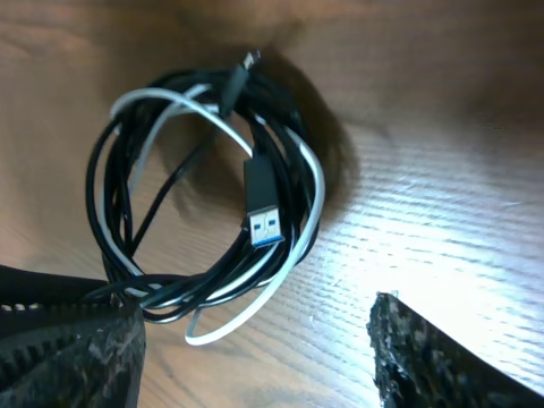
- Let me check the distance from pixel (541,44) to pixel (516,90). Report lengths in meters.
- 0.013 meters.
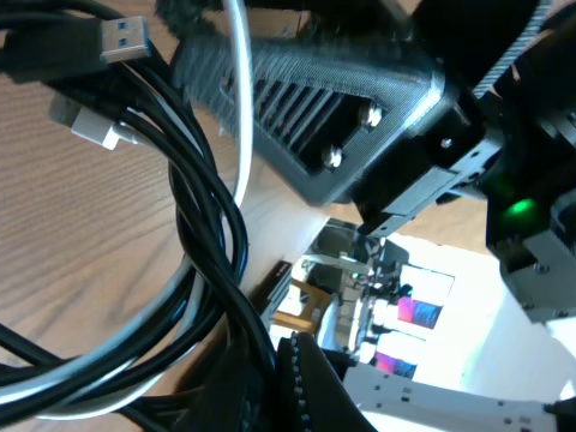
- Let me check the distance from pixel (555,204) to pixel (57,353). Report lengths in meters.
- 0.294 meters.
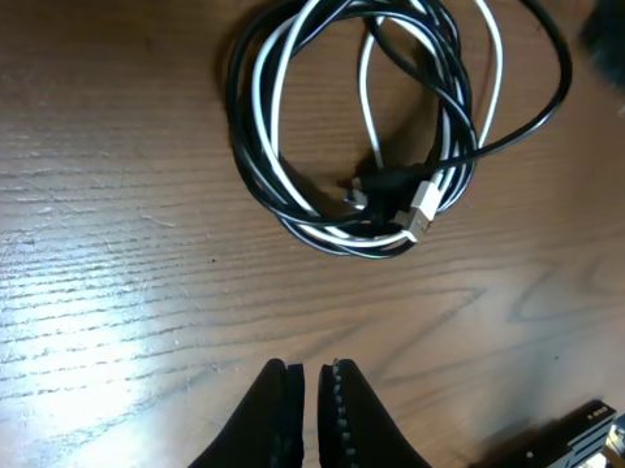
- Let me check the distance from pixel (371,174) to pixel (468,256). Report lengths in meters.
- 0.113 meters.
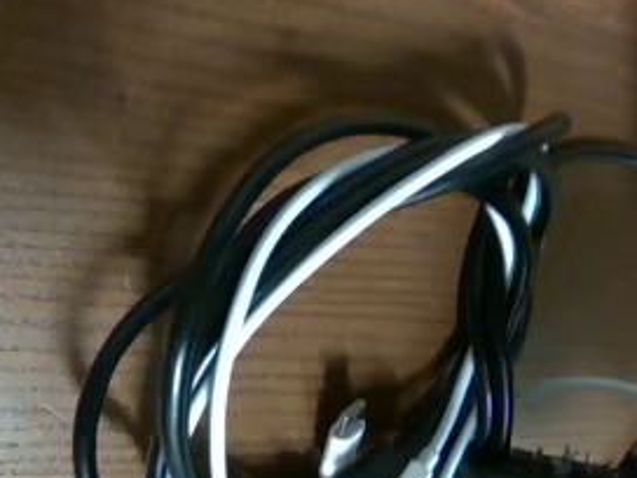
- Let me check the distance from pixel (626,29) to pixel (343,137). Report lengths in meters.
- 0.089 meters.
